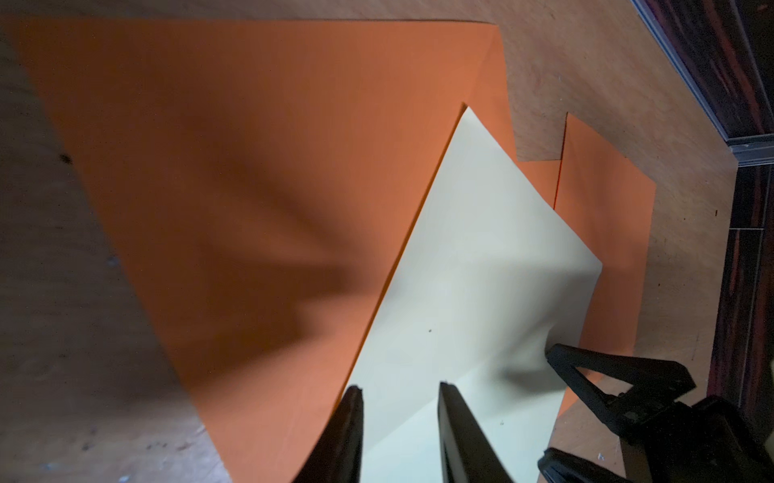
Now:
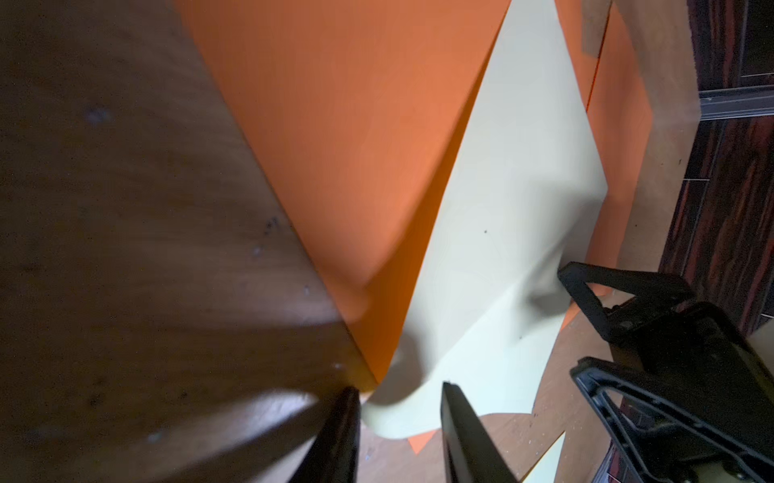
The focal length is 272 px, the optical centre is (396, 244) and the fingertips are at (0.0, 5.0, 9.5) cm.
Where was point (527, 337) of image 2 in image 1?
[511, 416]
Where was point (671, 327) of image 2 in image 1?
[680, 422]
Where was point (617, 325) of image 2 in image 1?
[621, 415]
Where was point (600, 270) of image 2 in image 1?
[587, 354]
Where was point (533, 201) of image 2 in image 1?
[498, 283]
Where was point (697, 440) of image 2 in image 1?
out of view
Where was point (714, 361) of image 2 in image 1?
[713, 468]
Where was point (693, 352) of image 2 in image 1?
[694, 456]
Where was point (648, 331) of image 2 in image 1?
[656, 426]
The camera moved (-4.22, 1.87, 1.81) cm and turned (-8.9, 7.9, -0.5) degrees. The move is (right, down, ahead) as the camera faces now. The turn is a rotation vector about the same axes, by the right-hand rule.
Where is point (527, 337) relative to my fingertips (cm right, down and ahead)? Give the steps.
Same point in image 1: (511, 416)
Lens distortion: small
Without the rotation = (511, 416) rotated by (8.9, -7.9, 0.5) degrees = (461, 357)
Parallax in x = 461 - 527 = -66 px
Pixels from centre = 461 - 396 = 65 px
Depth = (focal length * move right - pixels from centre * move ahead) / parallax = (272 * (-4.22) - 65 * 1.81) / (-66) = (-1147.84 - 117.65) / (-66) = -1265.49 / (-66) = 19.2 cm
Right of the camera ≈ 9.2 cm
Down from the camera ≈ 6.2 cm
Offset = (right, down, depth) - fingertips = (9.2, 6.2, 19.2) - (0.0, 5.0, 9.5) = (9.2, 1.2, 9.7) cm
Between the fingers? no
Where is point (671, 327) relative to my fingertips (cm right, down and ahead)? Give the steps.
Same point in image 1: (680, 422)
Lens distortion: small
Without the rotation = (680, 422) rotated by (8.9, -7.9, 0.5) degrees = (593, 353)
Parallax in x = 593 - 671 = -78 px
Pixels from centre = 593 - 396 = 197 px
Depth = (focal length * move right - pixels from centre * move ahead) / parallax = (272 * (-4.22) - 197 * 1.81) / (-78) = (-1147.84 - 356.57) / (-78) = -1504.41 / (-78) = 19.3 cm
Right of the camera ≈ 19.5 cm
Down from the camera ≈ 5.5 cm
Offset = (right, down, depth) - fingertips = (19.5, 5.5, 19.3) - (0.0, 5.0, 9.5) = (19.5, 0.5, 9.8) cm
Between the fingers? no
